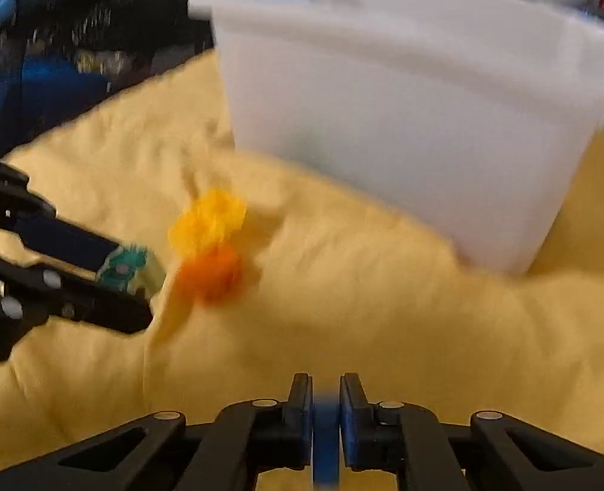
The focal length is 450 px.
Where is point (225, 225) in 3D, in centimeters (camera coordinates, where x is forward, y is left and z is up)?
(25.8, 4.4, 1.2)

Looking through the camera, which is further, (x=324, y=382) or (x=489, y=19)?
(x=489, y=19)

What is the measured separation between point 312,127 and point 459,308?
13.9 centimetres

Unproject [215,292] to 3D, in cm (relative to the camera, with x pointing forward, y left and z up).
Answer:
(23.6, 4.7, -2.4)

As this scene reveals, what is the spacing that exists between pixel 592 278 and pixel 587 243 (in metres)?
0.041

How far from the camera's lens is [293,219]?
28.0cm

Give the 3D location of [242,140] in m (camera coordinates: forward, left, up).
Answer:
(0.327, 0.045, 0.079)

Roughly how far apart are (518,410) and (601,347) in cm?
6.8

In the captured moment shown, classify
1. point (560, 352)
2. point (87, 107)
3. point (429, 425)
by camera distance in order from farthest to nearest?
point (87, 107) → point (560, 352) → point (429, 425)

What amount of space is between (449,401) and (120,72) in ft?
2.982

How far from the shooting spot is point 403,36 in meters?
0.180

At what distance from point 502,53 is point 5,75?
530 mm

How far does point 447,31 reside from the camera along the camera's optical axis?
0.317 m

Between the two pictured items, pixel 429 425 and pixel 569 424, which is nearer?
pixel 429 425

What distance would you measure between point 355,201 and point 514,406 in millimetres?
154

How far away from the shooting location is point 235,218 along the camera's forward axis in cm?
26.6

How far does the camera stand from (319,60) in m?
0.232

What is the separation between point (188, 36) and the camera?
1.005m

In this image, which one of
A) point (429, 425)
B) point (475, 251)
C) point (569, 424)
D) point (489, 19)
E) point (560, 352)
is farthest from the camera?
point (489, 19)

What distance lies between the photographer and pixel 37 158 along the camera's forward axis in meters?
0.348

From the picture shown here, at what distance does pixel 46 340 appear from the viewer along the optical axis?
216 mm

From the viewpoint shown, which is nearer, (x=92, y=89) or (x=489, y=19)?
(x=489, y=19)

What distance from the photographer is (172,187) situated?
0.990ft
